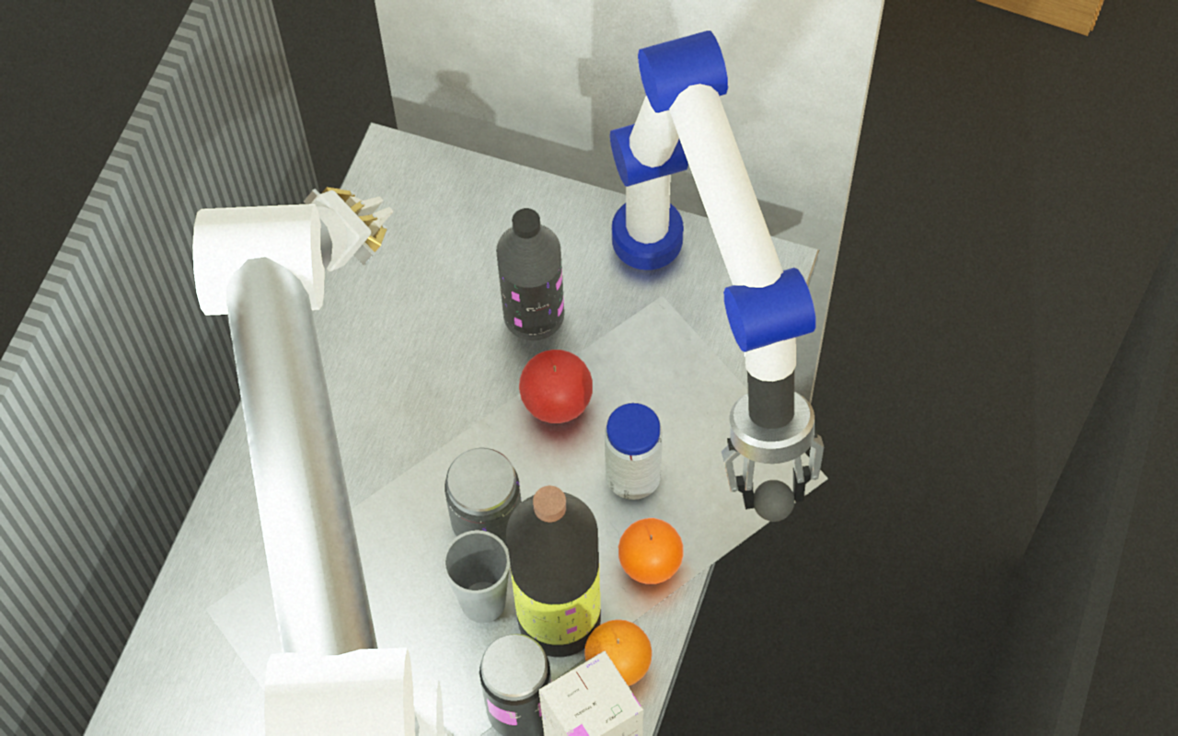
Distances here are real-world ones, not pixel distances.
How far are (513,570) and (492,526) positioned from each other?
15.9 centimetres

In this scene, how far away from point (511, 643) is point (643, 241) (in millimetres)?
544

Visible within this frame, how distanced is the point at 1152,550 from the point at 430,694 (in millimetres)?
1374

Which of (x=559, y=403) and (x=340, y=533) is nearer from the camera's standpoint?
(x=340, y=533)

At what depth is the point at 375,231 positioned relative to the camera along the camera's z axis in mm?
2093

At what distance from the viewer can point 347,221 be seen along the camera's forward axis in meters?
2.025

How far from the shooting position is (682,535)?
86.38 inches

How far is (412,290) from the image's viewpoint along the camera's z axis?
92.11 inches

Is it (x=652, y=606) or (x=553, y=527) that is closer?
(x=553, y=527)

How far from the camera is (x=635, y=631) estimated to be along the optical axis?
208.5 centimetres

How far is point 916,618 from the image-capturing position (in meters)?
2.865

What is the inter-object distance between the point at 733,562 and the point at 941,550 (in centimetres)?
29.9

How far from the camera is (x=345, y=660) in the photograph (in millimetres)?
1604

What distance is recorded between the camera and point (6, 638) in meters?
2.109

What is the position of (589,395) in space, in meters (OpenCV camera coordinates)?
(0.001, 0.030, 2.223)

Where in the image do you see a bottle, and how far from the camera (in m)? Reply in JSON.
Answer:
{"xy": [555, 570], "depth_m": 1.923}

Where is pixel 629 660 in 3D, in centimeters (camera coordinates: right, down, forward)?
(4.2, 29.6, 206.9)

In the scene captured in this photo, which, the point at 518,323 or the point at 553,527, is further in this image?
the point at 518,323
